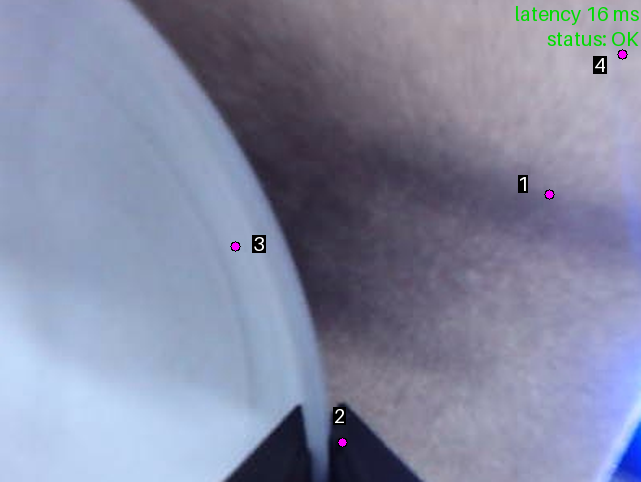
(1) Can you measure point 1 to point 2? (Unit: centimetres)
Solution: 7.5 cm.
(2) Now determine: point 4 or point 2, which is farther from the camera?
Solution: Point 4.
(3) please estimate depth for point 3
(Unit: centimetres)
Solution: 15.2 cm.
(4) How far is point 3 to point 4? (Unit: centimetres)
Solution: 8.6 cm.
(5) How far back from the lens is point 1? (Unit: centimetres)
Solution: 15.6 cm.
